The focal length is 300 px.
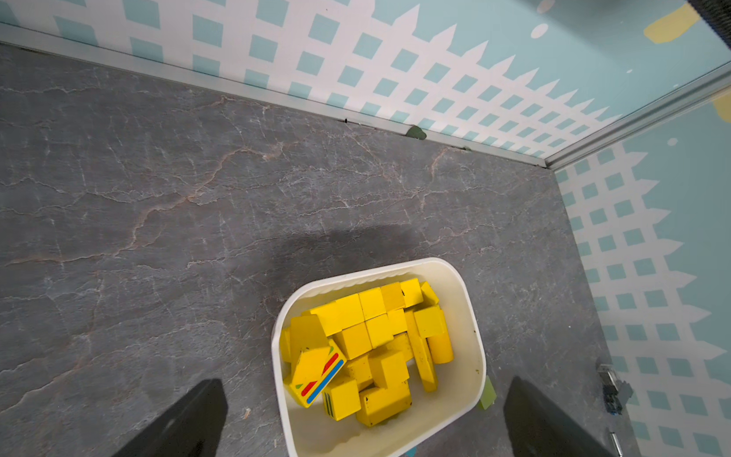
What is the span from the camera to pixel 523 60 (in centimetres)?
44.6

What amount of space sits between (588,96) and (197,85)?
64.5 cm

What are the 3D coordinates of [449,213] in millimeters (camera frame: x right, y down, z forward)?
(141, -23, 497)

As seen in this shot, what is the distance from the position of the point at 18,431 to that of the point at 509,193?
2.284 ft

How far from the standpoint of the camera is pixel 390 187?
0.447m

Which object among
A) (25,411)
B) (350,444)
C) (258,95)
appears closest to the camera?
(25,411)

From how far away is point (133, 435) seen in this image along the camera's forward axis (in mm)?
235

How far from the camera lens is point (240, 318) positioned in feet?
0.973

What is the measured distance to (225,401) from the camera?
0.323 ft

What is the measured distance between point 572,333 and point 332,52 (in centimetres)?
62.4

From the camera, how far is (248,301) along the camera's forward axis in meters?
0.305

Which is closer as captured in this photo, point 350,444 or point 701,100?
point 350,444

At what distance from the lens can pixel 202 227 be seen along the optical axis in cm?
30.4

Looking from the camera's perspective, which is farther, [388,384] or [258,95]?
[258,95]

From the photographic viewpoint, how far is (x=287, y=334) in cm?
28.4

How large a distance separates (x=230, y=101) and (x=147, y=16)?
10.2 centimetres

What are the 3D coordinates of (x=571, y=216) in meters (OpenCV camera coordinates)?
(0.507, -0.027, 0.732)

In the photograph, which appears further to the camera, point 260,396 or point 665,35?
point 665,35

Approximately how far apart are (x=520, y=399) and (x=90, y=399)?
308 mm

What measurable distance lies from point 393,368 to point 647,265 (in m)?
0.624

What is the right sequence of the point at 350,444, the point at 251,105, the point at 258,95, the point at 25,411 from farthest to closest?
the point at 258,95, the point at 251,105, the point at 350,444, the point at 25,411

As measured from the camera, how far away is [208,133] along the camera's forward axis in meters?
0.336

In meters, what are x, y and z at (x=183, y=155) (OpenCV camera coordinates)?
(-0.195, -0.073, 0.315)
